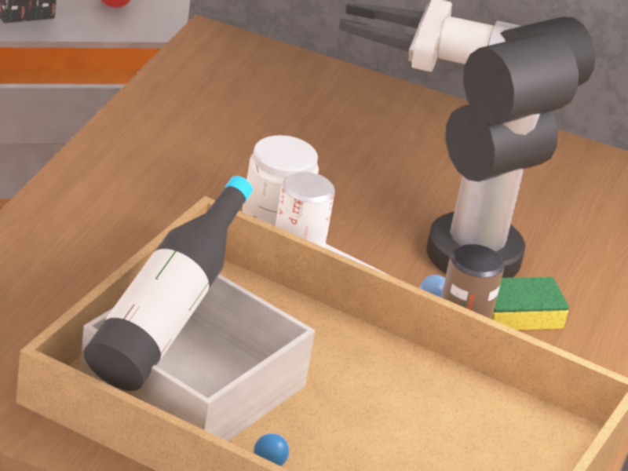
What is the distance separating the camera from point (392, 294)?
2.459 meters

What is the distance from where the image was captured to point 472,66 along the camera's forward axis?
2.477 meters

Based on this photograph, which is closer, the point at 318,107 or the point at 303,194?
the point at 303,194

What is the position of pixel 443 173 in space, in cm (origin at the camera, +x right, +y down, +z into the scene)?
(18.0, -8.7, 281.4)

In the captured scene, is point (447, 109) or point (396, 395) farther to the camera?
point (447, 109)

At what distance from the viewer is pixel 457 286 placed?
2.430 m

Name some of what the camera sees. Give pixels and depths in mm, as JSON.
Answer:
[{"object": "bottle", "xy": [164, 293], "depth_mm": 2254}, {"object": "ball", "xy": [272, 448], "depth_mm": 2225}]

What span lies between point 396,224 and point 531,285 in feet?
0.739

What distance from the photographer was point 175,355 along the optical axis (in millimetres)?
2385

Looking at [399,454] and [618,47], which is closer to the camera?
[399,454]

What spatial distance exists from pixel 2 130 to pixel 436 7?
98.2cm

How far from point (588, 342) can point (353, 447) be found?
0.395 meters

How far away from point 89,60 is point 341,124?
92.3 centimetres

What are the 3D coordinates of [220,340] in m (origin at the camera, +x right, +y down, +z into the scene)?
(-0.112, 0.126, 2.422)

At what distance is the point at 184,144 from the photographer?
278.0 centimetres

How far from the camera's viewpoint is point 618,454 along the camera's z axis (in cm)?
236.4

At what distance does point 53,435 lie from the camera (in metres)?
2.248

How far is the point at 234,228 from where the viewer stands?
2533mm
